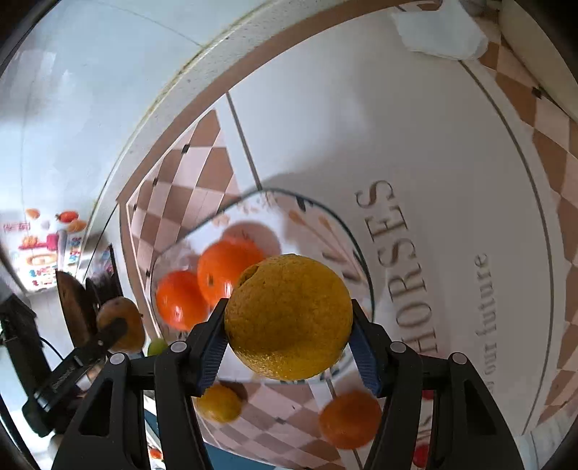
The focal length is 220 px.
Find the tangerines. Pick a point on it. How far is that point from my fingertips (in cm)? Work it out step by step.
Where the fingertips would meet: at (289, 307), depth ≈ 12.9 cm
Tangerines: at (202, 289), depth ≈ 16.3 cm
Ahead = object depth − fingertip depth = 16.3 − 12.9 = 3.4 cm
Right of the fingertips ≈ -6.7 cm
Down from the fingertips ≈ -0.2 cm
Total distance = √(ahead² + right² + down²) = √(3.4² + (-6.7)² + (-0.2)²) = 7.5 cm
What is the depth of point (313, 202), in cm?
14.1
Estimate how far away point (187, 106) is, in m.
0.234
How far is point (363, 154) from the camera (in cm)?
15.0
